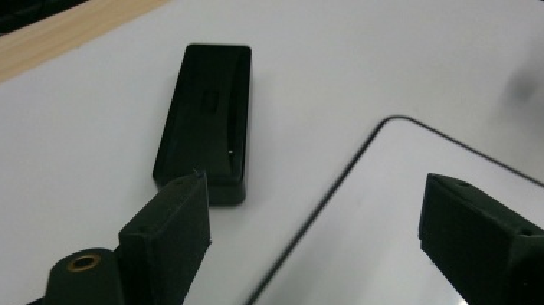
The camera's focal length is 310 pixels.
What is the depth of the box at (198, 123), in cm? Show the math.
True size: about 5.0 cm
Endpoints: (165, 122), (247, 126)
Apparent size = sqrt((247 - 165)^2 + (126 - 122)^2) = 82 px
Depth = focal length * true size / apparent size = 310 * 5.0 / 82 = 18.9 cm
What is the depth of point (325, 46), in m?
0.295
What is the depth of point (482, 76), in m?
0.285
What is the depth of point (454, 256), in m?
0.083
